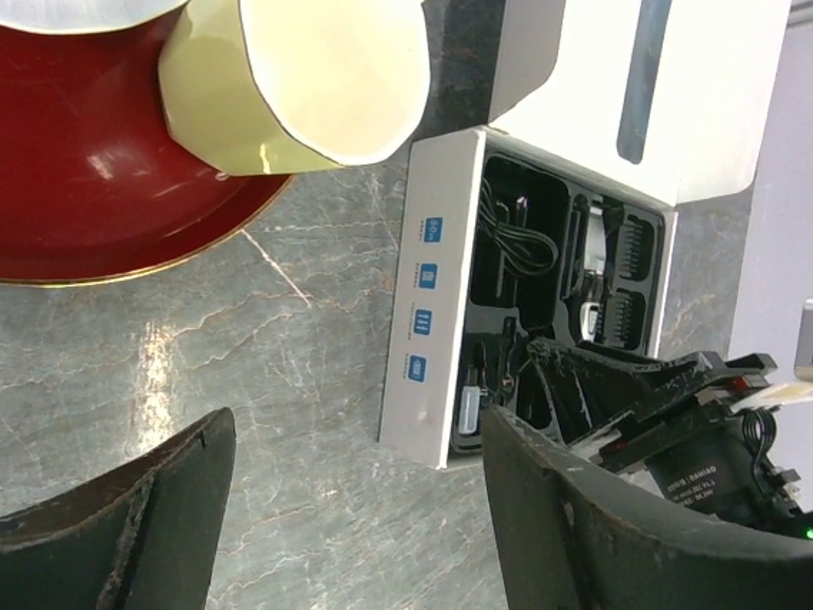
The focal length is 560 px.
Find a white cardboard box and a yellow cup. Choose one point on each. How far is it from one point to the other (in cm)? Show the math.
White cardboard box: at (724, 79), depth ≈ 44.2 cm
Yellow cup: at (276, 86), depth ≈ 18.2 cm
Offset across the image ≈ 34.1 cm
Depth offset = 44.2 − 18.2 = 26.0 cm
Straight-line distance = √(offset across the image² + depth offset²) = √(34.1² + 26.0²) = 42.9 cm
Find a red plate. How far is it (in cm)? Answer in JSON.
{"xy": [42, 168], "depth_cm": 24.1}
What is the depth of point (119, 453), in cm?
28.3
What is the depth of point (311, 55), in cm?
19.0
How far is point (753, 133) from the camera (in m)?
0.43
